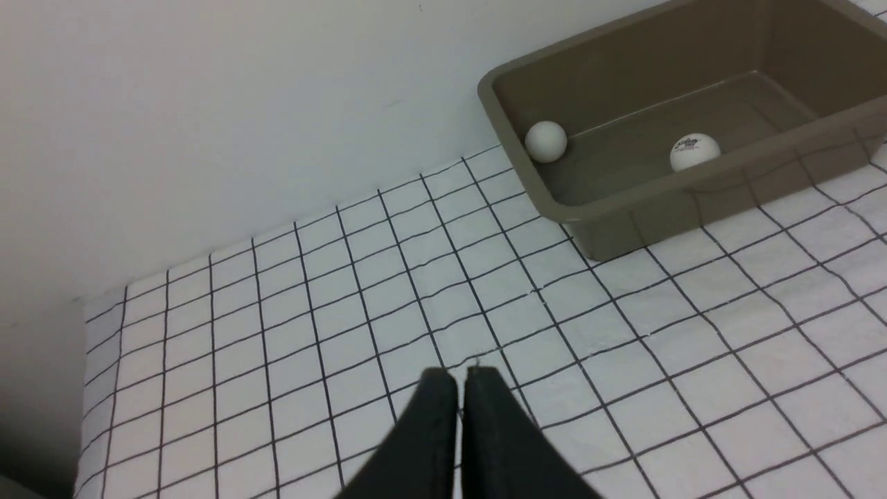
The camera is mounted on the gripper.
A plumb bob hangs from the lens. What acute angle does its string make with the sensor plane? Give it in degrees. 44
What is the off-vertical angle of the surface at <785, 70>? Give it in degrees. 9
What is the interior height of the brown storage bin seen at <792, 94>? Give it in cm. 8.8
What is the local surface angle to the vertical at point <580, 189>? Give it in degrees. 89
